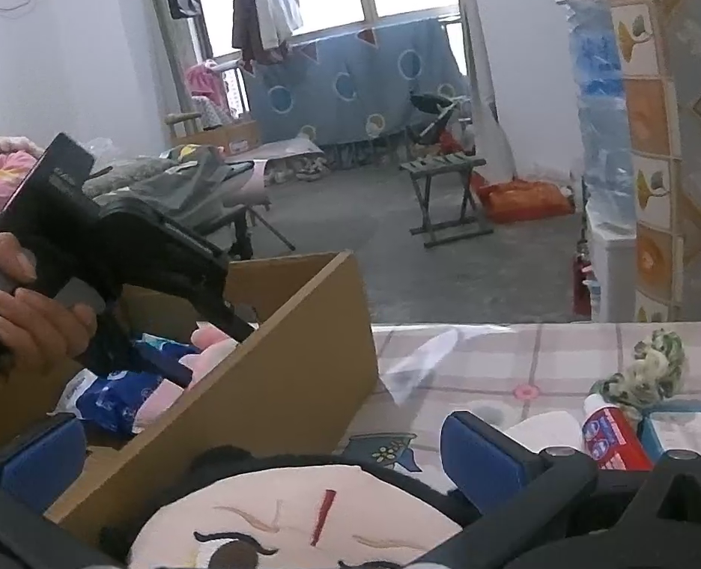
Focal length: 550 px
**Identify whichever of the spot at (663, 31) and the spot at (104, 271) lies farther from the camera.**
Farther: the spot at (663, 31)

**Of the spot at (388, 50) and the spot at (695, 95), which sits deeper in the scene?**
The spot at (388, 50) is the more distant one.

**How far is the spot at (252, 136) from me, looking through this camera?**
7.4 feet, roughly.

